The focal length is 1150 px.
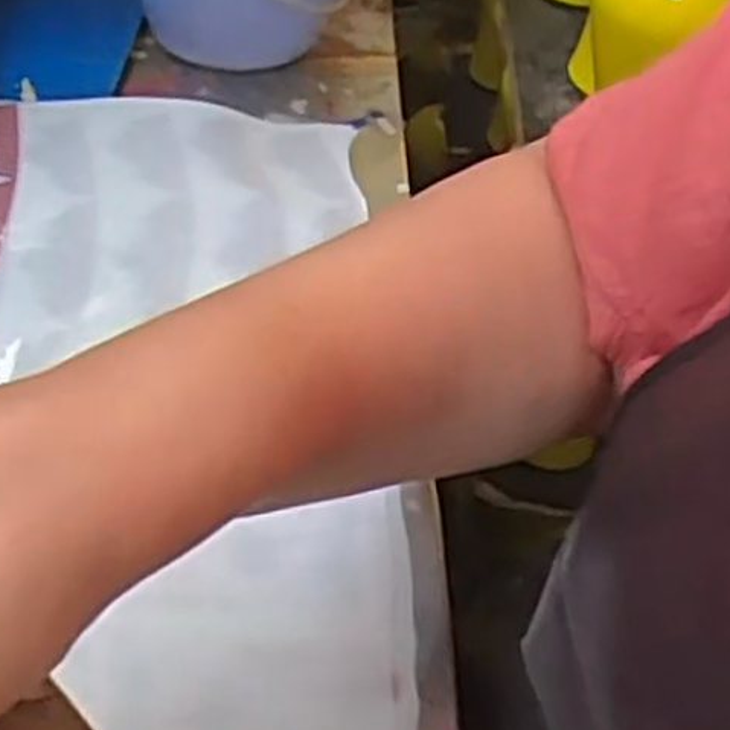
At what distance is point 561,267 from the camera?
0.366m

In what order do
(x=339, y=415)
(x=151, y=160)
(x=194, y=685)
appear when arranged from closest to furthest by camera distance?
1. (x=339, y=415)
2. (x=194, y=685)
3. (x=151, y=160)

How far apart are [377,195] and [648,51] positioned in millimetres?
174

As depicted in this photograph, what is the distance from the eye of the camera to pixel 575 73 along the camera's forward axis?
2.675 ft

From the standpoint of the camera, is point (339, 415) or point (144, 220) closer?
point (339, 415)

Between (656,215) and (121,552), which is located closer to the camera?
(121,552)

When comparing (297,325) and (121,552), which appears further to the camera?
(297,325)

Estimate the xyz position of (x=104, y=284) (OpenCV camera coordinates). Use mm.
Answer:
(-121, -37, 525)

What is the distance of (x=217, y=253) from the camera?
1.790ft

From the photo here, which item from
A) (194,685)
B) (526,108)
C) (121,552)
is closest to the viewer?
(121,552)

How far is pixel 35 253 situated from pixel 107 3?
10.81 inches

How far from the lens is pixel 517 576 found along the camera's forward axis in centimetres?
44.5

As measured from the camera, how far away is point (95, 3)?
0.723 meters

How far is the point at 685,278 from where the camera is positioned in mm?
329

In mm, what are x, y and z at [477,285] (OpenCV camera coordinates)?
(33, -24, 343)

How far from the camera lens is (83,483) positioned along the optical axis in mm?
222

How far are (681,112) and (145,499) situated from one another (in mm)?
180

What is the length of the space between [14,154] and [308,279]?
326mm

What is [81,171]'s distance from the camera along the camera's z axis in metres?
0.571

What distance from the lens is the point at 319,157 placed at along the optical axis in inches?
23.94

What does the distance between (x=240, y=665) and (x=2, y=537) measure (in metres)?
0.219

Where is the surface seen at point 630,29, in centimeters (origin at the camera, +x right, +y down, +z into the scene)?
(14.5, -18.5, 64.1)

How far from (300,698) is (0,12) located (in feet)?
1.573
